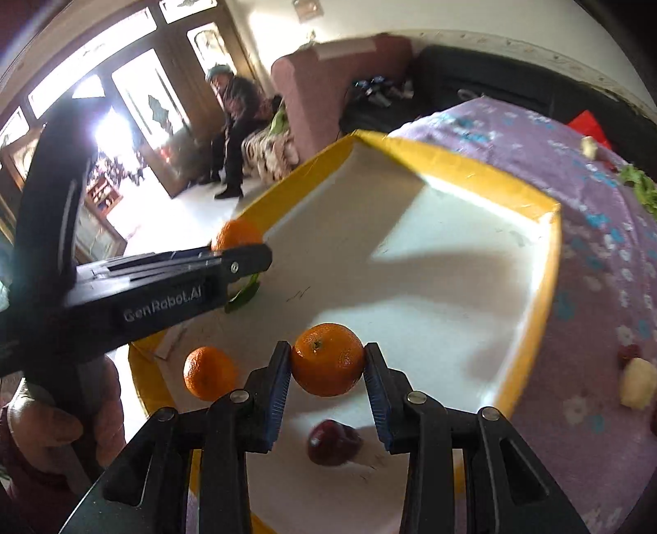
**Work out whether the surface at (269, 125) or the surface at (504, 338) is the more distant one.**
surface at (269, 125)

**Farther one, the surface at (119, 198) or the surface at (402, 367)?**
surface at (119, 198)

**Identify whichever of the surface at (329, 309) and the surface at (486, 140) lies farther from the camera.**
surface at (486, 140)

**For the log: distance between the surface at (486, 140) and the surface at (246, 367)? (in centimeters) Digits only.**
42.3

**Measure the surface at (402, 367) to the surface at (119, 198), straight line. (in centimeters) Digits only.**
525.0

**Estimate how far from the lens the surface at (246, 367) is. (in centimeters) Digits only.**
16.8

